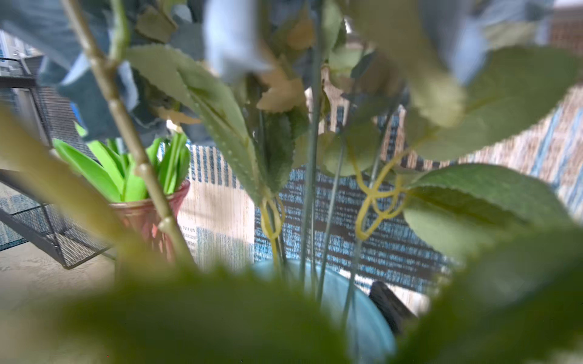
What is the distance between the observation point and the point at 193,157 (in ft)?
1.169

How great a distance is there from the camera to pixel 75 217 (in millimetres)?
63

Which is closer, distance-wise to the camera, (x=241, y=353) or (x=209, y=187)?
(x=241, y=353)

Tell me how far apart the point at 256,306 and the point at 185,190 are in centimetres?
20.7

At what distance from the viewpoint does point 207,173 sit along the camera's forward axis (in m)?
0.351

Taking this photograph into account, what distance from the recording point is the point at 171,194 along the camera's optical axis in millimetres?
222

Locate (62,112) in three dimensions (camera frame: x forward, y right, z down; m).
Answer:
(0.465, -0.514, -0.143)

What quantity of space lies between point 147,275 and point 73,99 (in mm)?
78

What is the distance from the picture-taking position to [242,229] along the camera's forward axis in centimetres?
34.5

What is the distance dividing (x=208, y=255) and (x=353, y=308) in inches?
13.50

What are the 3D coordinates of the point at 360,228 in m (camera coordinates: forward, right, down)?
(0.256, 0.090, 0.057)

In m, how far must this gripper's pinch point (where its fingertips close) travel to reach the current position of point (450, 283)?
0.064

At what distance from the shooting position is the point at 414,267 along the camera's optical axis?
24.6 centimetres

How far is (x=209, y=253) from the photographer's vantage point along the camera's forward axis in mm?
387

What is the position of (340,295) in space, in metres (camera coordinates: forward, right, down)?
(0.135, 0.034, 0.071)

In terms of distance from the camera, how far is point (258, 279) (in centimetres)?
6.6

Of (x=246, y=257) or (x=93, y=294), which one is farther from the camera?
(x=246, y=257)

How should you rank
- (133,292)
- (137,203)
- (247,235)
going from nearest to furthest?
(133,292) → (137,203) → (247,235)

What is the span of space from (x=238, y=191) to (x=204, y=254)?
152 mm

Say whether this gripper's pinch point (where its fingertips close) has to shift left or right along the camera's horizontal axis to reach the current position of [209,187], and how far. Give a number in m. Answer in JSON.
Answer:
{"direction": "left", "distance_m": 0.135}

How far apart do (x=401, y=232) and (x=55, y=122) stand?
745 millimetres

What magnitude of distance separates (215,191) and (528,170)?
15.11 inches

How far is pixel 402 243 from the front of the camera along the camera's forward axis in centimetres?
24.6

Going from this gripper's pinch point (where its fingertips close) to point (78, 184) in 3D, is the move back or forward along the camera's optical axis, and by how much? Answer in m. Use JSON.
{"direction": "back", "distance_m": 0.030}

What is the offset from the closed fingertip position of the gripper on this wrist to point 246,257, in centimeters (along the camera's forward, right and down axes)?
(25.7, -7.0, 7.5)

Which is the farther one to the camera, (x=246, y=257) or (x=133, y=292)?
(x=246, y=257)

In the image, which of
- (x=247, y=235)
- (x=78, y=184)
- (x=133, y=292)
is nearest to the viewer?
(x=133, y=292)
